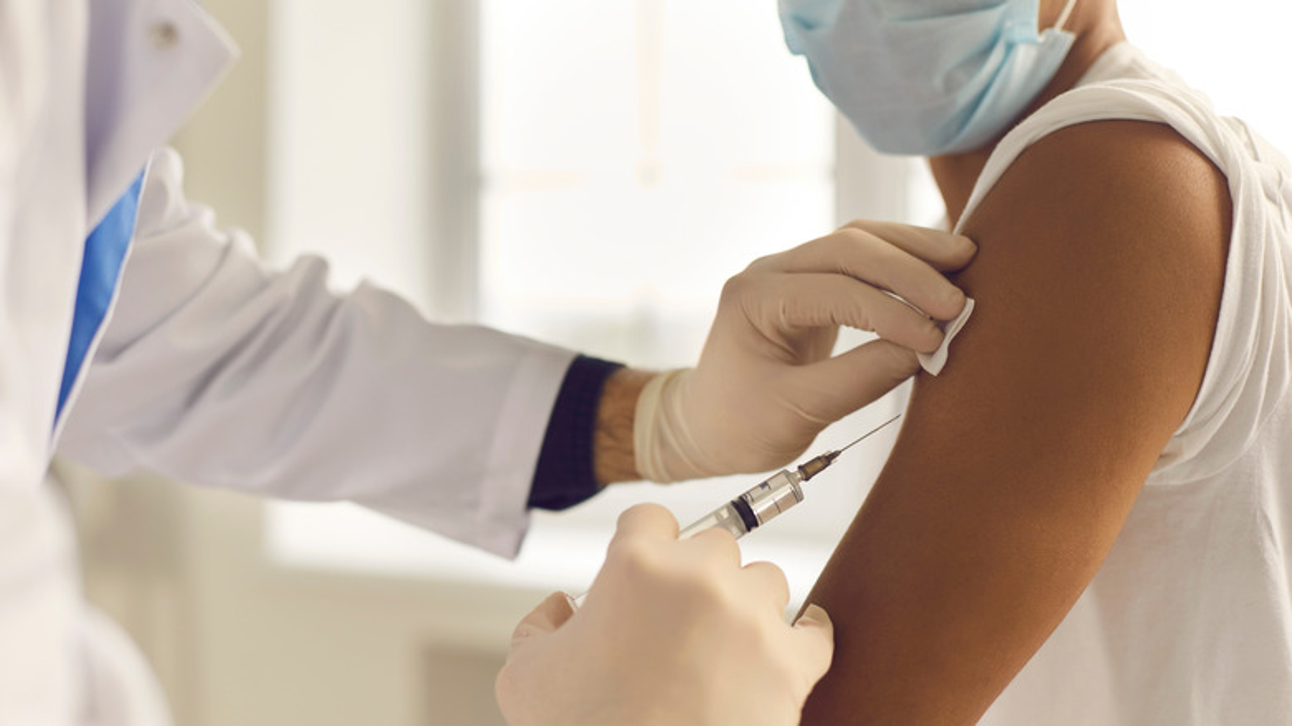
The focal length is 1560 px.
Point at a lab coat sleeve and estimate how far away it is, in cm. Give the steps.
Location: (308, 385)
Opposite edges: (110, 325), (537, 454)
Size in pixels = √((537 − 110)² + (454 − 325)²) = 446 px
True size ≈ 21.7 cm
Distance = focal length × true size / size in pixels = 1560 × 21.7 / 446 = 75.9 cm
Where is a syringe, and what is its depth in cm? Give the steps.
Location: (762, 501)
Opposite edges: (573, 607), (898, 418)
Size in pixels = √((898 − 573)² + (607 − 418)²) = 376 px
True size ≈ 12.9 cm
Distance = focal length × true size / size in pixels = 1560 × 12.9 / 376 = 53.5 cm
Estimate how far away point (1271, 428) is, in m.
0.517
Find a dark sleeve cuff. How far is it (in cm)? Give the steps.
Location: (570, 438)
Opposite edges: (552, 509), (592, 358)
Size in pixels = √((592 − 552)² + (509 − 358)²) = 156 px
True size ≈ 7.3 cm
Distance = focal length × true size / size in pixels = 1560 × 7.3 / 156 = 73.0 cm
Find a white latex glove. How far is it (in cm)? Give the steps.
Location: (795, 347)
Opposite edges: (640, 466), (964, 237)
Size in pixels = √((964 − 640)² + (466 − 237)²) = 397 px
True size ≈ 15.5 cm
Distance = focal length × true size / size in pixels = 1560 × 15.5 / 397 = 60.9 cm
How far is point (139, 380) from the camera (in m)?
0.743
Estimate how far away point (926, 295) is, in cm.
51.6
